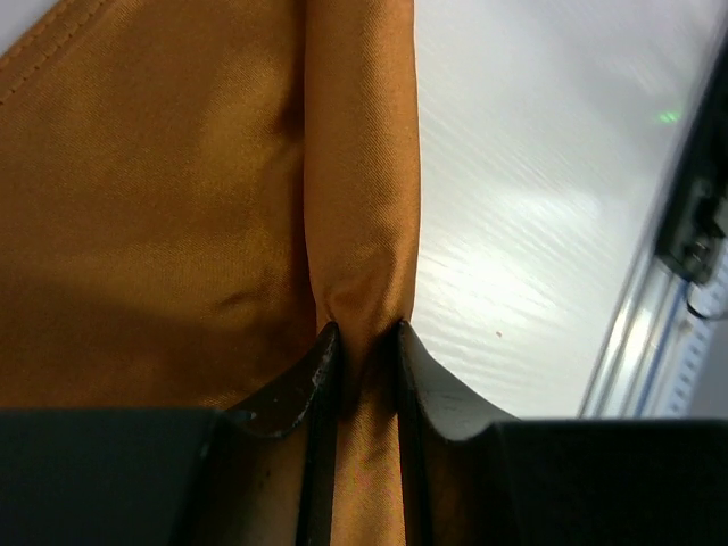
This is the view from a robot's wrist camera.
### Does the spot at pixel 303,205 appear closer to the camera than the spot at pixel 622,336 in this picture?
Yes

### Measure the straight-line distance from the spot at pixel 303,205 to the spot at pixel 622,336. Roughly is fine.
22 cm

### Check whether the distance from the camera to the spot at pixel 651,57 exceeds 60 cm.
No

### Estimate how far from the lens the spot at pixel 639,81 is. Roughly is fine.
24 cm

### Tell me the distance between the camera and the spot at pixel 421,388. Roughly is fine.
9 cm

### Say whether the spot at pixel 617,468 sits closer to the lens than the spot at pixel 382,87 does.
Yes

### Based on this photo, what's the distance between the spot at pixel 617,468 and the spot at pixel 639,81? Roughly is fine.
27 cm

